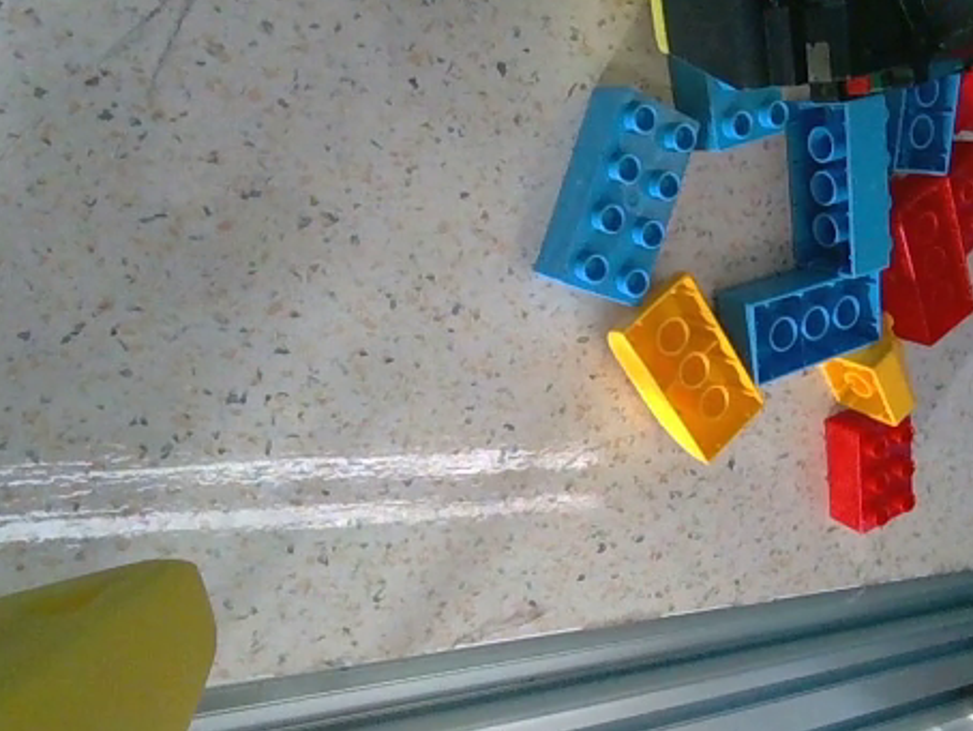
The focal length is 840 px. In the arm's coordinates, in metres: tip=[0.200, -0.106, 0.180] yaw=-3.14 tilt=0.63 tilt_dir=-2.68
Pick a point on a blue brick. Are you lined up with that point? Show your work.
Blue brick: pixel (614, 194)
Going straight down, the gripper lands at: (293, 320)
Error right in the picture ≈ 0.093 m
Error up in the picture ≈ 0.033 m
Picture right, in the arm's axes = (cos(yaw), sin(yaw)) = (cos(-3.14), sin(-3.14)) = (-1.000, -0.002)
Picture up, in the arm's axes = (-sin(yaw), cos(yaw)) = (0.002, -1.000)
Move = error right * picture right + error up * picture up = 0.093 * (-1.000, -0.002) + 0.033 * (0.002, -1.000) = (-0.093, -0.033) m
Goal = tip + move = (0.200, -0.106) + (-0.093, -0.033) = (0.107, -0.139) m
Length of the move = sqrt((-0.093)^2 + (-0.033)^2) = 0.099 m
Lined up (within 0.02 m)? 0.099 >= 0.02, so no
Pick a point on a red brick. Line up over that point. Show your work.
Red brick: pixel (869, 468)
Going straight down, the gripper lands at: (293, 320)
Error right in the picture ≈ 0.217 m
Error up in the picture ≈ -0.085 m
Picture right, in the arm's axes = (cos(yaw), sin(yaw)) = (cos(-3.14), sin(-3.14)) = (-1.000, -0.002)
Picture up, in the arm's axes = (-sin(yaw), cos(yaw)) = (0.002, -1.000)
Move = error right * picture right + error up * picture up = 0.217 * (-1.000, -0.002) + (-0.085) * (0.002, -1.000) = (-0.217, 0.085) m
Goal = tip + move = (0.200, -0.106) + (-0.217, 0.085) = (-0.017, -0.021) m
Length of the move = sqrt((-0.217)^2 + 0.085^2) = 0.233 m
Already lined up (within 0.02 m)? 0.233 >= 0.02, so no
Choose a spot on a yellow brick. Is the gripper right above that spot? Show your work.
Yellow brick: pixel (689, 365)
Going straight down, the gripper lands at: (293, 320)
Error right in the picture ≈ 0.122 m
Error up in the picture ≈ -0.026 m
Picture right, in the arm's axes = (cos(yaw), sin(yaw)) = (cos(-3.14), sin(-3.14)) = (-1.000, -0.002)
Picture up, in the arm's axes = (-sin(yaw), cos(yaw)) = (0.002, -1.000)
Move = error right * picture right + error up * picture up = 0.122 * (-1.000, -0.002) + (-0.026) * (0.002, -1.000) = (-0.122, 0.026) m
Goal = tip + move = (0.200, -0.106) + (-0.122, 0.026) = (0.078, -0.080) m
Length of the move = sqrt((-0.122)^2 + 0.026^2) = 0.125 m
Lined up (within 0.02 m)? 0.125 >= 0.02, so no
